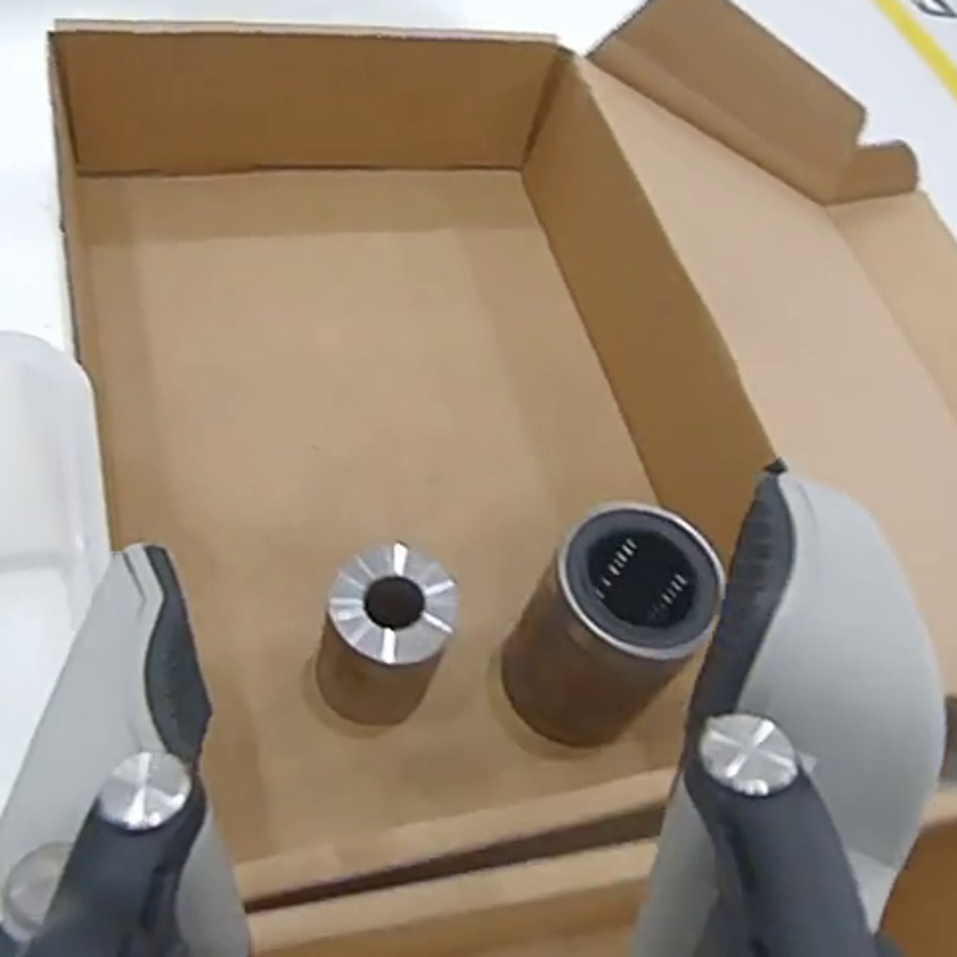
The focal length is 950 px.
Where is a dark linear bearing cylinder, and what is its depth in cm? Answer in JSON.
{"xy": [623, 607], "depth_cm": 29.1}
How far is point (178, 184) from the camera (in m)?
0.40
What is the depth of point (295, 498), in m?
0.34
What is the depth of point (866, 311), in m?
0.47
